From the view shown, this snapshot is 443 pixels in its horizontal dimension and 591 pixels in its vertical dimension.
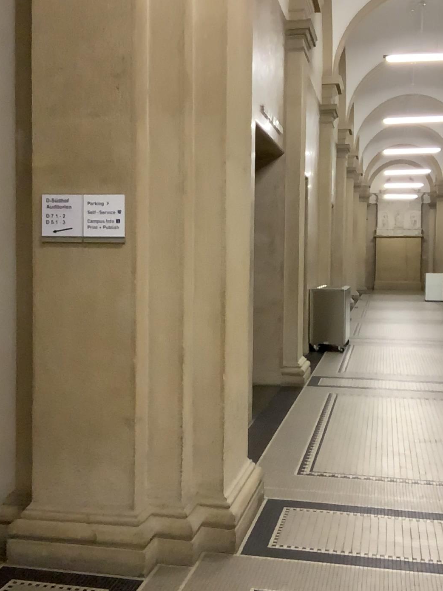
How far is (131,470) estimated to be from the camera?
338cm

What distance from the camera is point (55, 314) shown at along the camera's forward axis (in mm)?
3404

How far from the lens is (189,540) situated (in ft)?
11.4

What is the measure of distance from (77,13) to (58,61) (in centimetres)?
24

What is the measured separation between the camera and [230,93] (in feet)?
11.5

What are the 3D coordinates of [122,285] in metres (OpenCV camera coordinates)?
(-0.48, -0.05, 3.33)

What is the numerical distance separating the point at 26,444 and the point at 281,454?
6.44ft

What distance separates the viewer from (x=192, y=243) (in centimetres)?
350

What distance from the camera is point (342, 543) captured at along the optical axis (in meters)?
3.58

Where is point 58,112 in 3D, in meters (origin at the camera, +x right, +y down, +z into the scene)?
(-0.79, -0.89, 3.34)

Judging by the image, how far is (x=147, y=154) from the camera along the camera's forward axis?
3.33m

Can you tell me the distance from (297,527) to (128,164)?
2.16 meters

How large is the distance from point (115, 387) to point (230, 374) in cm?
62

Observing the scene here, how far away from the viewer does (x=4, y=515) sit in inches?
142

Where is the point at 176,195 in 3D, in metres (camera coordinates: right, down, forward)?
(-0.23, -0.50, 3.43)

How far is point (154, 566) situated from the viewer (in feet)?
10.9
